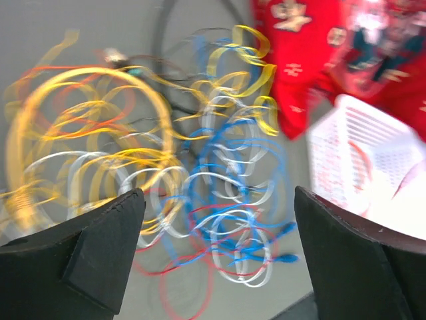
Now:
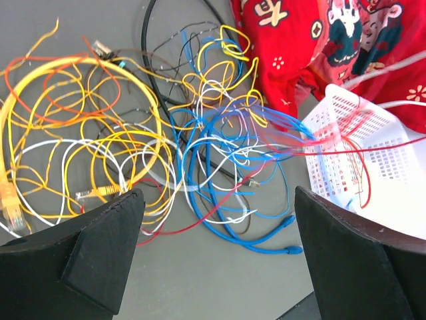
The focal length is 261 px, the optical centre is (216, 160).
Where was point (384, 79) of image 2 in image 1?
[402, 89]
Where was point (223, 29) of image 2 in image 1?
[240, 29]
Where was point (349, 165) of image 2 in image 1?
[356, 174]
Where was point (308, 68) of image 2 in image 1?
[326, 73]
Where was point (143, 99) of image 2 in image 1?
[153, 108]
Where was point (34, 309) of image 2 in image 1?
on the gripper
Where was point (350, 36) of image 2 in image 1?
[373, 43]
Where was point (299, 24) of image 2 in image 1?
[321, 30]
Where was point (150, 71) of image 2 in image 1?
[161, 78]
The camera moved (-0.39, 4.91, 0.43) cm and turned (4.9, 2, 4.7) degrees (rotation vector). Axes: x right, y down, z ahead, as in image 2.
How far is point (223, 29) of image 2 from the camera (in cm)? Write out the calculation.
Match in image 1: (240, 29)
Lens distortion: small
With the camera's turn undone = (240, 29) rotated by (-4.9, -2, -4.7) degrees = (221, 55)
Shift in y = 55 − 29 = 26 px
Pixels from centre = 55 − 160 = -105 px
Depth = (focal length × move down − pixels from centre × move ahead) ÷ shift = (261 × 4.91 − (-105) × 0.43) ÷ 26 = (1281.51 − (-45.15)) ÷ 26 = 1326.66 ÷ 26 = 51.0 cm
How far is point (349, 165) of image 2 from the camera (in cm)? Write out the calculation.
Match in image 1: (356, 174)
Lens distortion: small
With the camera's turn undone = (356, 174) rotated by (-4.9, -2, -4.7) degrees = (347, 185)
Shift in y = 185 − 165 = 20 px
Pixels from centre = 185 − 160 = 25 px
Depth = (focal length × move down − pixels from centre × move ahead) ÷ shift = (261 × 4.91 − 25 × 0.43) ÷ 20 = (1281.51 − 10.75) ÷ 20 = 1270.76 ÷ 20 = 63.5 cm
